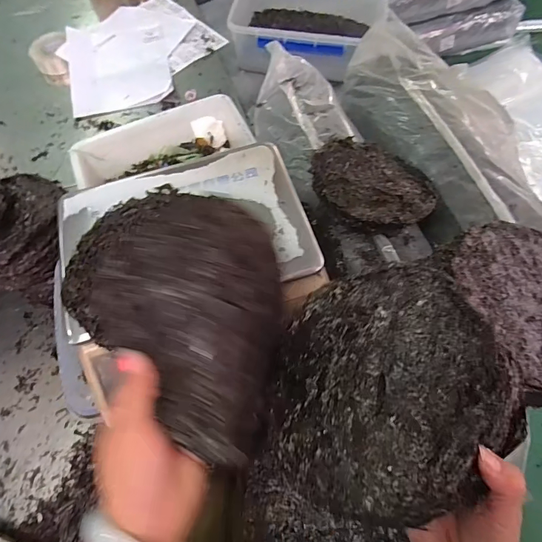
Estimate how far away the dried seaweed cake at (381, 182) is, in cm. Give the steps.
Edge pixels: (315, 151), (426, 217)
True span ≈ 21.6 cm
Apparent span = √((426 − 315)² + (217 − 151)²) = 129 px
Focal length ≈ 390 px
Distance from the camera = focal length × true span / apparent span = 390 × 21.6 / 129 = 65.3 cm
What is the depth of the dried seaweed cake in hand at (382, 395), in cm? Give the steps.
Edge pixels: (398, 266), (398, 528)
True span ≈ 22.0 cm
Apparent span = 528 − 266 = 262 px
Distance from the camera = focal length × true span / apparent span = 390 × 22.0 / 262 = 32.7 cm
